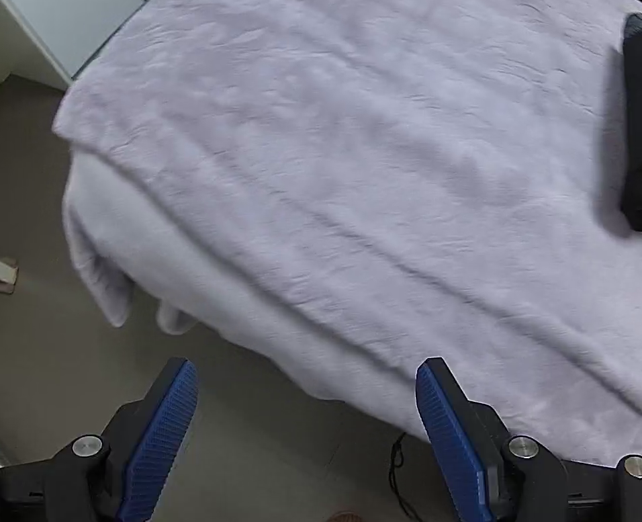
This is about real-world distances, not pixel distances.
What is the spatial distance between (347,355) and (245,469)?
0.659m

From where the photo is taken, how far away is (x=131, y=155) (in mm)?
298

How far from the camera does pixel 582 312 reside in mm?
239

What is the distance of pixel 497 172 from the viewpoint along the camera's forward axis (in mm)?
281

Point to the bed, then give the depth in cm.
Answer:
(370, 121), 29.8 cm

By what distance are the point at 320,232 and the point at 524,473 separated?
215 mm

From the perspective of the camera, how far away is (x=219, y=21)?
0.338 meters

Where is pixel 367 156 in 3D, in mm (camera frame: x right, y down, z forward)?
(33, -74, 288)

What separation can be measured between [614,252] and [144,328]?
897mm

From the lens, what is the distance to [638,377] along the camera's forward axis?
0.212m

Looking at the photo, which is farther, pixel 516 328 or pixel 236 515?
pixel 236 515

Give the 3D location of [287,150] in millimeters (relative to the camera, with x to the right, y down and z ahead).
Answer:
(-24, -79, 291)

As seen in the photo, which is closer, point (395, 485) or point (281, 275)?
point (281, 275)

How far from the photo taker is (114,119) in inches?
12.14

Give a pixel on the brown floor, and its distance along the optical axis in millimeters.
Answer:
(34,336), 893 millimeters

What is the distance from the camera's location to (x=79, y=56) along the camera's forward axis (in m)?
1.044

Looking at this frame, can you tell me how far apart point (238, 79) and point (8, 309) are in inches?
41.23

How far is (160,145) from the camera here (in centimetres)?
29.8

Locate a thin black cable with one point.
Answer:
(402, 502)

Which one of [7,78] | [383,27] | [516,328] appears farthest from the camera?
[7,78]
